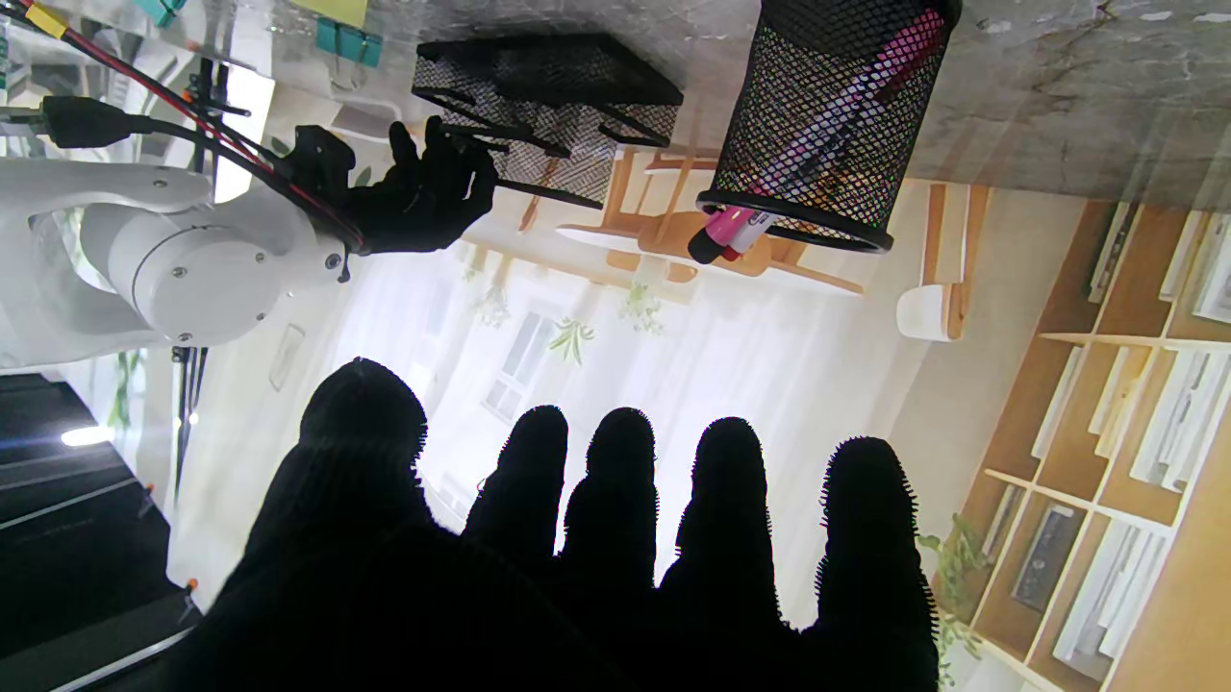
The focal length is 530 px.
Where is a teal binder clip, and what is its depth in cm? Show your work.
Position in the image: (343, 41)
Edge pixels: (318, 32), (380, 54)
Span in the image = √((380 − 318)² + (54 − 32)²) = 66 px
Physical span ≈ 5.3 cm
Depth = focal length × physical span / span in the image = 530 × 5.3 / 66 = 42.6 cm
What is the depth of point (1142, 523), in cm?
34.4
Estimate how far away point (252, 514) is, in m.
1.052
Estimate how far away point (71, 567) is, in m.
2.398
